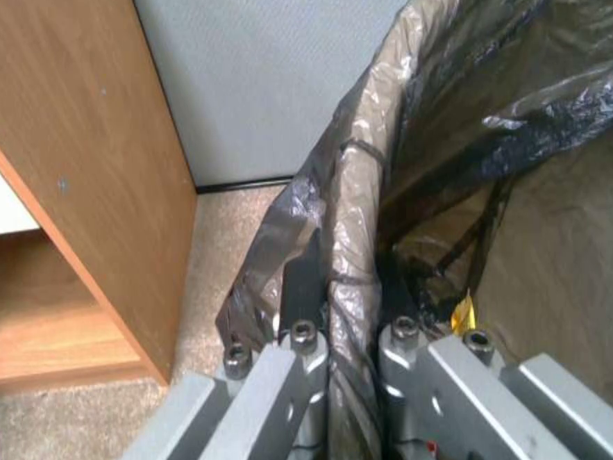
pixel [23, 41] z distance from camera: 30.0 centimeters
extra depth of pixel [232, 176] over pixel [335, 26]: 17.0 centimeters
pixel [287, 70] observed depth: 55.1 centimeters
lens-to-pixel [70, 297] distance: 53.5 centimeters
pixel [91, 372] distance from viewpoint: 49.7 centimeters
camera range to pixel [186, 349]: 54.0 centimeters
